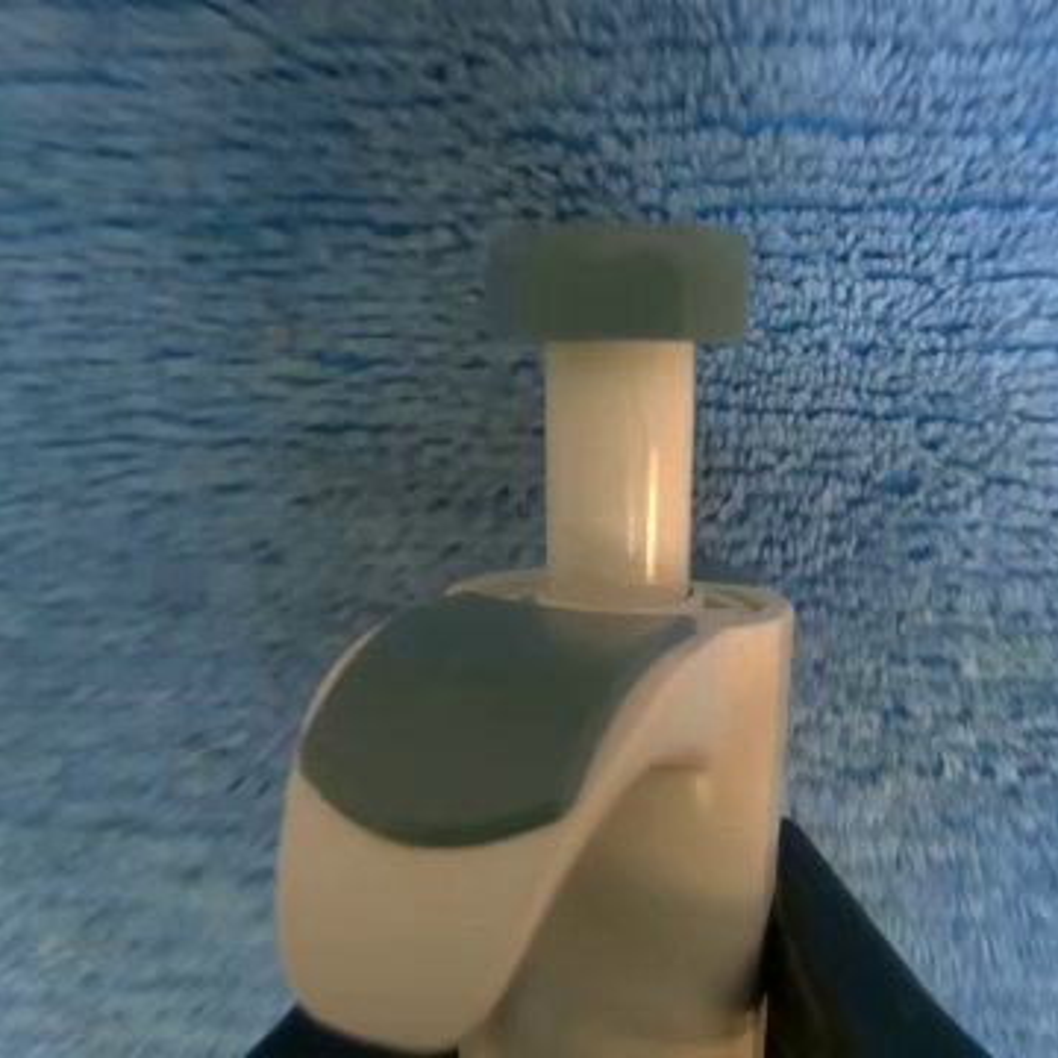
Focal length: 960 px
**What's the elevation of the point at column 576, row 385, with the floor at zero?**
It's 30 millimetres up.

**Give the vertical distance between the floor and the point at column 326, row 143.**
Its height is 0 millimetres.

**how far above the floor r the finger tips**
I'd estimate 35 millimetres.

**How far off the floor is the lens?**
The camera is at 112 millimetres.

